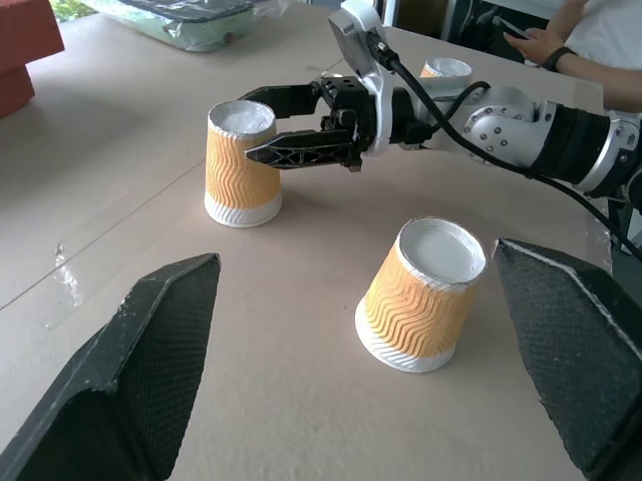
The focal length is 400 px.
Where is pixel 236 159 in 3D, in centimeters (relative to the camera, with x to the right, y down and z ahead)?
(-6.4, -6.2, 29.7)

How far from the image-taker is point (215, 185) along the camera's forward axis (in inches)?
12.62

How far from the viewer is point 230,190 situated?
0.32 meters

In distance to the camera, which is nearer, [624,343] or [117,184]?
[624,343]

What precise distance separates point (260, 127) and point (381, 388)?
200 millimetres

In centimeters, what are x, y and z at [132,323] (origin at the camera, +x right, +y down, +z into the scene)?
(-3.1, 1.4, 6.5)

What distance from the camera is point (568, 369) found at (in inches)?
2.92

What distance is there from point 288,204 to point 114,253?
0.490ft

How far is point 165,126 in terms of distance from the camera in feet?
1.40

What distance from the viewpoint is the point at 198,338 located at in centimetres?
8.3

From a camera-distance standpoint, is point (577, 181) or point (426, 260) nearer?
point (426, 260)

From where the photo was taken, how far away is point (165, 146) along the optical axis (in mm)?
404

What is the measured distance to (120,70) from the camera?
19.96 inches

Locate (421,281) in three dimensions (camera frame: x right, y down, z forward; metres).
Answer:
(0.055, 0.022, 0.215)

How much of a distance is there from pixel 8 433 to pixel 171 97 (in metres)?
0.38

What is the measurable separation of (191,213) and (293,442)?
207 millimetres

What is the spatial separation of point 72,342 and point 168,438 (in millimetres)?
221

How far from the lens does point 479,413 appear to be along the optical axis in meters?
0.24

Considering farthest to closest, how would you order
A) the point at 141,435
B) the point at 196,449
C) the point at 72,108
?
the point at 72,108 → the point at 196,449 → the point at 141,435

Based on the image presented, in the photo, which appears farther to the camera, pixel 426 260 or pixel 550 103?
pixel 550 103

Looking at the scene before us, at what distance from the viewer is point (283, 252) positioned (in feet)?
1.06

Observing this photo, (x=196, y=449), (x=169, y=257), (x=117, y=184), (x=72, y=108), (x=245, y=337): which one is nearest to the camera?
(x=196, y=449)

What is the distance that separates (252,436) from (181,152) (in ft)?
0.94
